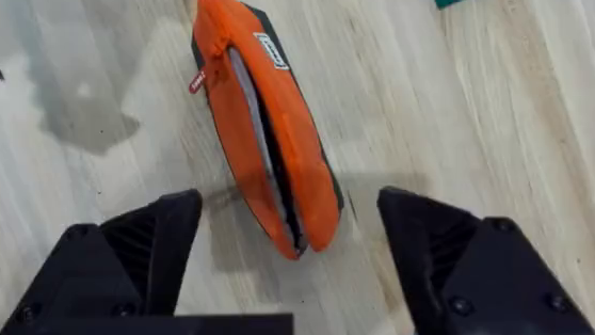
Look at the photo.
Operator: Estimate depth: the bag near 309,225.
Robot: about 11.4 inches
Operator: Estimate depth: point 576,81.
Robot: about 15.2 inches
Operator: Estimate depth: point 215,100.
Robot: about 12.7 inches
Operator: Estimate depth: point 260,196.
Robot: about 12.1 inches
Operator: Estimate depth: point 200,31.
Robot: about 12.4 inches
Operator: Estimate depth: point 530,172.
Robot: about 15.2 inches
